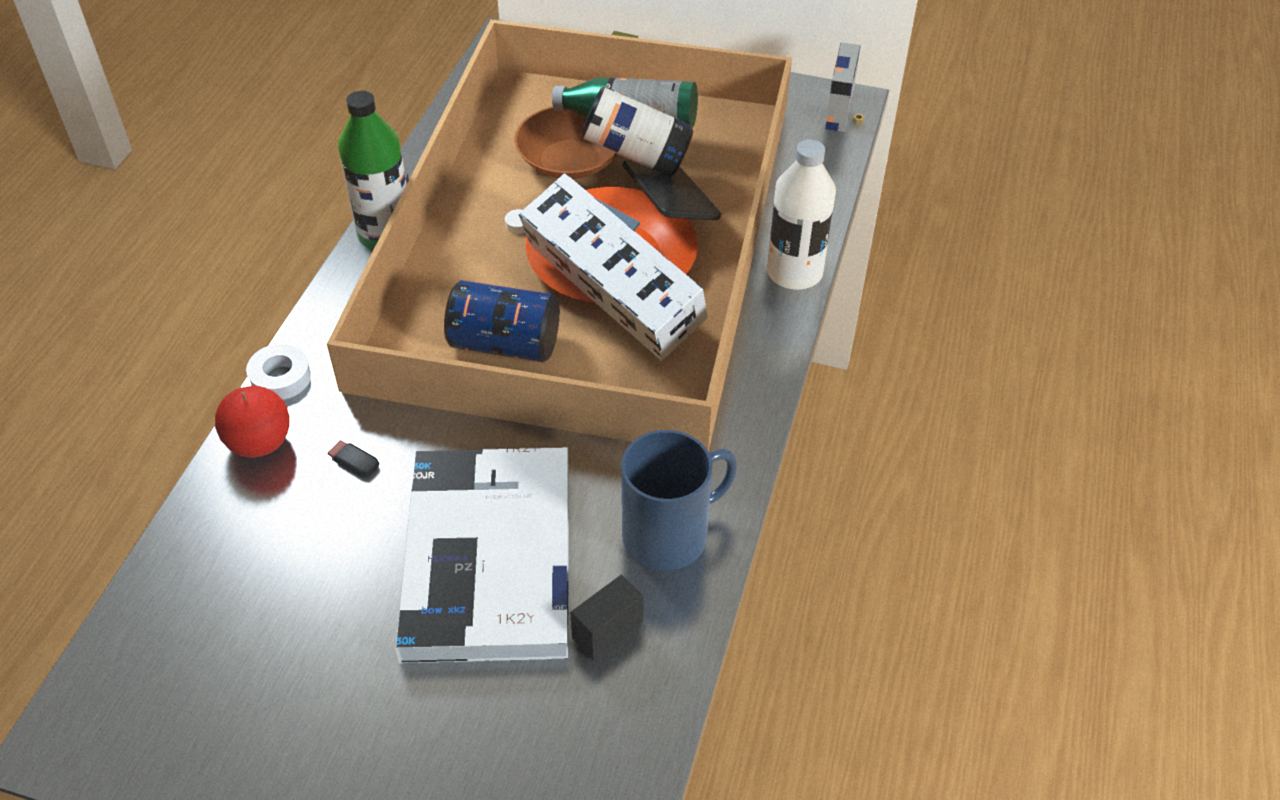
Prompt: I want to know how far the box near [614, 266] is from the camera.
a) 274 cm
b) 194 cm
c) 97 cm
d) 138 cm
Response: d

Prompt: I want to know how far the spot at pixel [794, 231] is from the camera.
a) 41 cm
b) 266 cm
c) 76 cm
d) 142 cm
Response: d

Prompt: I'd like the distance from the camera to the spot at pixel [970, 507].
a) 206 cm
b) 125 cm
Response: a

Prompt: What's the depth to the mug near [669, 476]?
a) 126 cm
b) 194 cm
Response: a

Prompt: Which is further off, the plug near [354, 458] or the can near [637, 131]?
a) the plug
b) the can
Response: b

